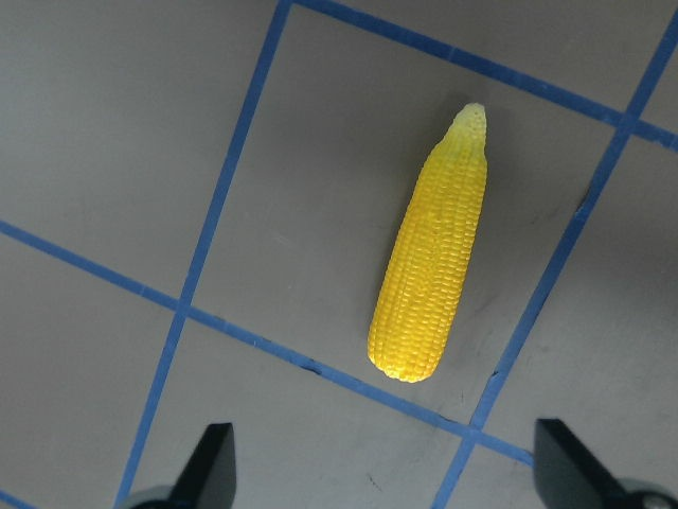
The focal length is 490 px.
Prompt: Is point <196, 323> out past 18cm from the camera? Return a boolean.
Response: true

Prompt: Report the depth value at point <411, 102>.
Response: It's 32.9cm away.

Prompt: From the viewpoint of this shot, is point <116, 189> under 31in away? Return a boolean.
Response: true

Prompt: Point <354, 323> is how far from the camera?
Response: 36.3cm, roughly.

